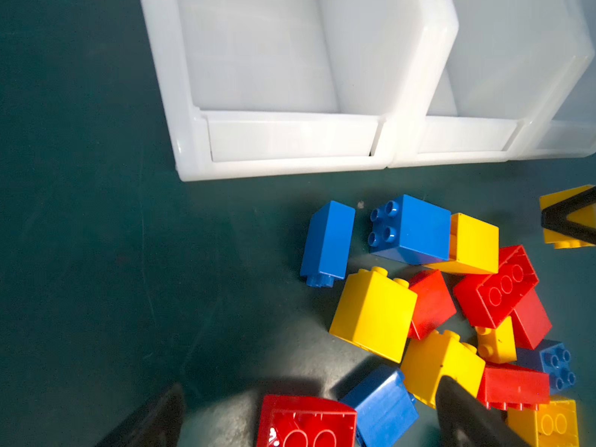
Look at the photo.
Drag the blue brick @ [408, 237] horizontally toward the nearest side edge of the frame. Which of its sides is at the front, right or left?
Right

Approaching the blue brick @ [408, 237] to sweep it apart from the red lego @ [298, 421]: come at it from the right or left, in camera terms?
Left

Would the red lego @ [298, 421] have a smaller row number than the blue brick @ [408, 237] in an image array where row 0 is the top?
No

